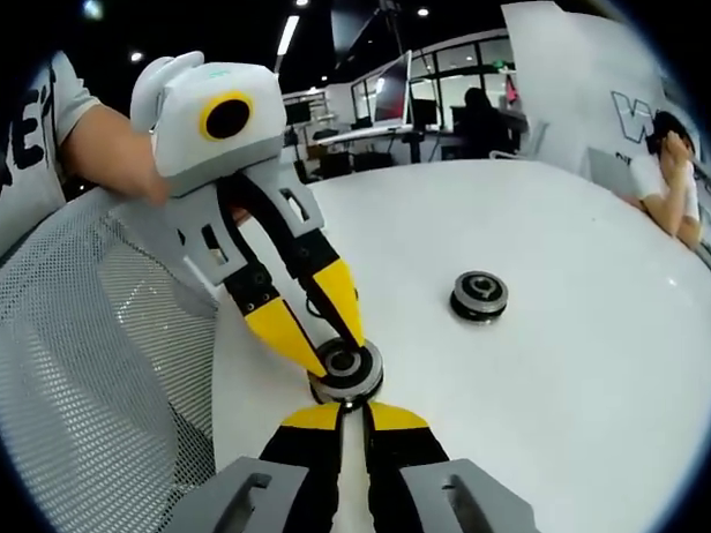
How distant is the point at (433, 247) from the point at (435, 385)? Use m.

0.158m

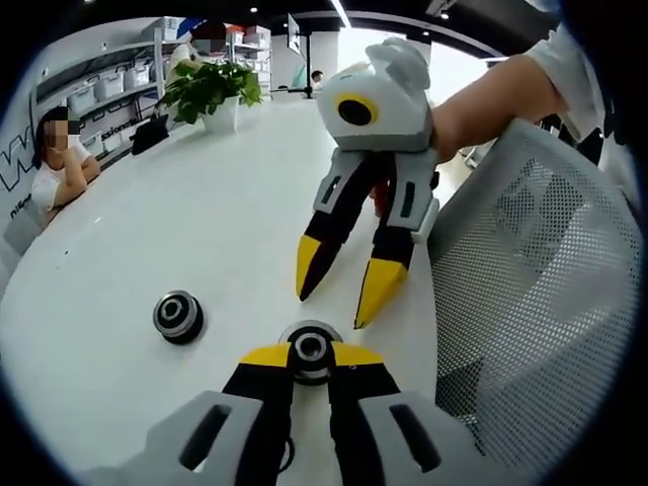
How distant is the point at (145, 254) from the point at (358, 333)? Use m.

0.252m

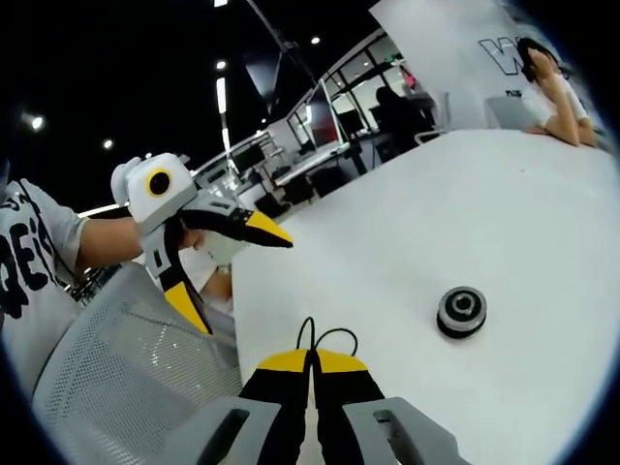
How distant is the point at (350, 334) from the point at (388, 269)? Use m.

0.091m

